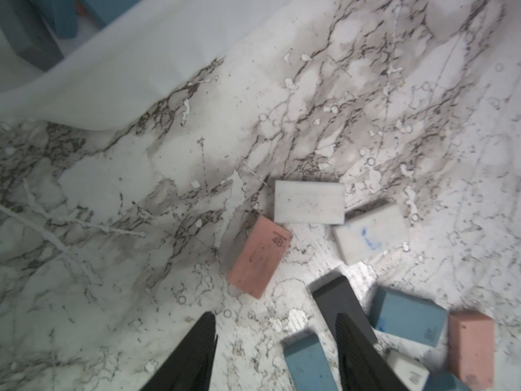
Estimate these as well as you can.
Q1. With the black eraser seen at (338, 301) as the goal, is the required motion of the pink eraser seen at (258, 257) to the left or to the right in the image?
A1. right

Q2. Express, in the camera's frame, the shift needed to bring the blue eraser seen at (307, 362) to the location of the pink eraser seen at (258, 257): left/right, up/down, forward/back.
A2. left by 3.0 cm, up by 6.2 cm, back by 0.4 cm

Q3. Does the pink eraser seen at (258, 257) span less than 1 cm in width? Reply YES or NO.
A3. NO

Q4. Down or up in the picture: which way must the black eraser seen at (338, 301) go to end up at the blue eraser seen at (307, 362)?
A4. down

